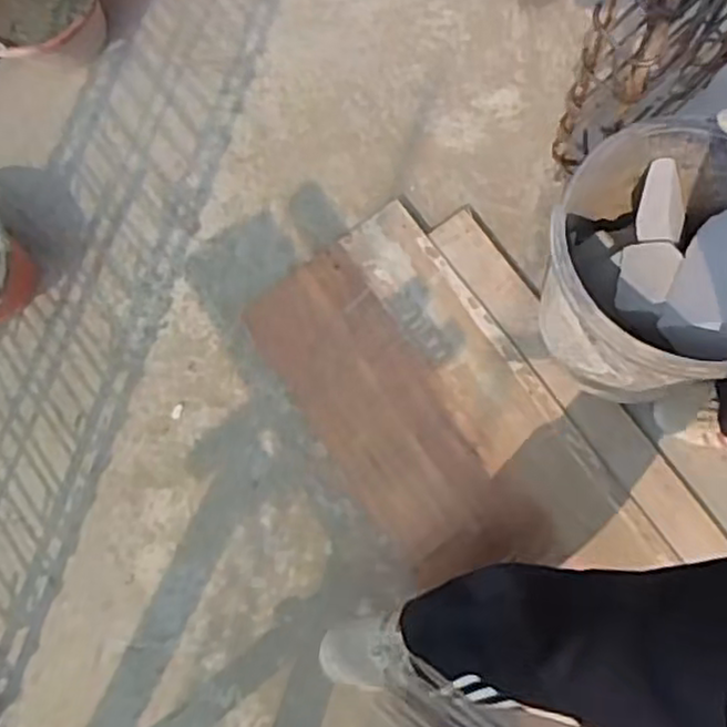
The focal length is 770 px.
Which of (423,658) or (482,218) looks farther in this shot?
(482,218)

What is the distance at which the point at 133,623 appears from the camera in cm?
127.7

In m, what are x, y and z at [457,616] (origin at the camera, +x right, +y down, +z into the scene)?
(0.117, 0.291, 0.976)

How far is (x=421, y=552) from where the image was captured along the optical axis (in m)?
1.206

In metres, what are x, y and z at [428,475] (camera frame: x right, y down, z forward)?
(0.104, 0.162, 1.217)

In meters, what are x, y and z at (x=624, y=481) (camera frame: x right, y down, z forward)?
(0.398, 0.170, 1.179)

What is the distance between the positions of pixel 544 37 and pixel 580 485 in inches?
29.63

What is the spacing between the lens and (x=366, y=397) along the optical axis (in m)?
1.244

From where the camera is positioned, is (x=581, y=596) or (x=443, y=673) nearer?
(x=581, y=596)

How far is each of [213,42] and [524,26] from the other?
22.66 inches

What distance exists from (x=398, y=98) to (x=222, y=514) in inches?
29.52

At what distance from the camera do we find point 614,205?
3.437ft

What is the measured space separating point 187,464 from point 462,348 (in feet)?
1.567

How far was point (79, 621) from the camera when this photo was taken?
1.285 metres

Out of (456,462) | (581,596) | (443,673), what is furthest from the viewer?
(456,462)

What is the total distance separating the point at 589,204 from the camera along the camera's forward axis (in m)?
1.035

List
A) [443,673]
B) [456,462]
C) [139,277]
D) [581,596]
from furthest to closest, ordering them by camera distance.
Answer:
[139,277] > [456,462] > [443,673] > [581,596]

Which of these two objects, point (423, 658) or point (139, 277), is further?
point (139, 277)

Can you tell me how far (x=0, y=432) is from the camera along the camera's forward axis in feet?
4.380

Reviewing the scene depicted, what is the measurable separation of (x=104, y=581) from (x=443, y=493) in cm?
53.8

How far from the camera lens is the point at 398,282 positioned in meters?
1.242

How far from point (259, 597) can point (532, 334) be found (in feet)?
1.890

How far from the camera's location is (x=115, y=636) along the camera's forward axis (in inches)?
50.38
